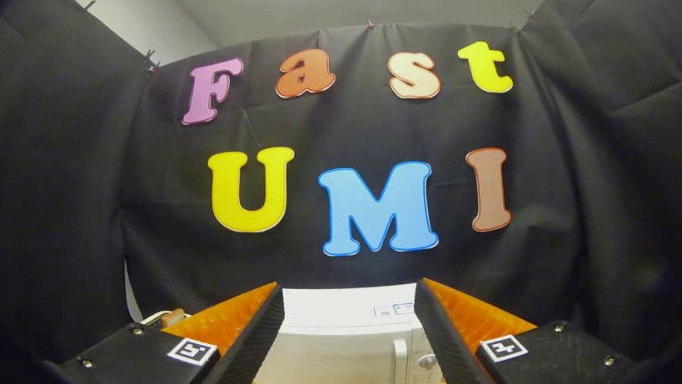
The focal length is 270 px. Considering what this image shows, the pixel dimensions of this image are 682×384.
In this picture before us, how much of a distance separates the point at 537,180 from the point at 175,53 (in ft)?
8.589

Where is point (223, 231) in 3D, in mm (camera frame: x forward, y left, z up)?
(817, 378, -151)

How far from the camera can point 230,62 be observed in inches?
38.14

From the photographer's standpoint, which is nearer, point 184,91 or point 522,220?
point 522,220

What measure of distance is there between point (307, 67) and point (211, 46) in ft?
7.252

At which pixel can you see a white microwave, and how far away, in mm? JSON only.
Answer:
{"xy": [342, 358], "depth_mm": 402}

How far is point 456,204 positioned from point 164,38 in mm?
2451

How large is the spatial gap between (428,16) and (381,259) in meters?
2.418

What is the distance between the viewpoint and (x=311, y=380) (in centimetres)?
40.2

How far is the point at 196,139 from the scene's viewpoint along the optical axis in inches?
35.01

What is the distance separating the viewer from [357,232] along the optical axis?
781 mm

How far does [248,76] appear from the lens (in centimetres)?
94.5

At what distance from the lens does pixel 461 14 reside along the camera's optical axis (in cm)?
177.8

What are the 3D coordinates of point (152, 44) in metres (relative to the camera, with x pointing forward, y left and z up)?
(1.420, 1.478, 1.268)

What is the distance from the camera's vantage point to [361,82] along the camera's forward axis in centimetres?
87.1

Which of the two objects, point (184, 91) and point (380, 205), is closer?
point (380, 205)

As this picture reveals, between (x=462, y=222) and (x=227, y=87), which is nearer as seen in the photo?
(x=462, y=222)

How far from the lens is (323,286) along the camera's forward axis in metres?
0.775
